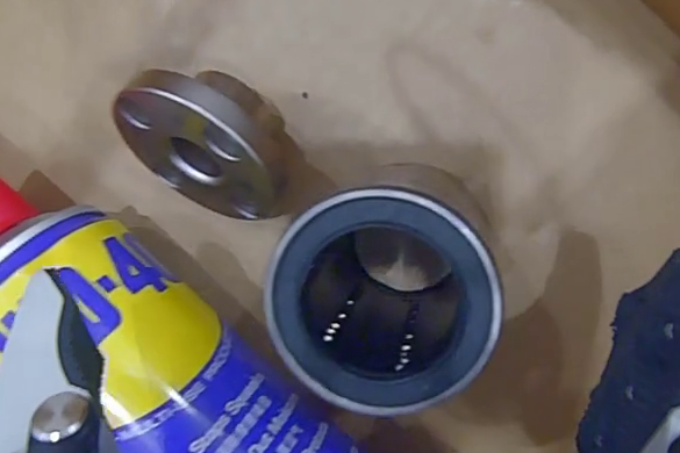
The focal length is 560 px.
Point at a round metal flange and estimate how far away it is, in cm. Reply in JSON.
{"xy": [204, 131], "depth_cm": 14.6}
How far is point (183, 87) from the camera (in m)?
0.141
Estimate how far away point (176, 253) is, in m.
0.200
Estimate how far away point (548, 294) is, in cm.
18.1
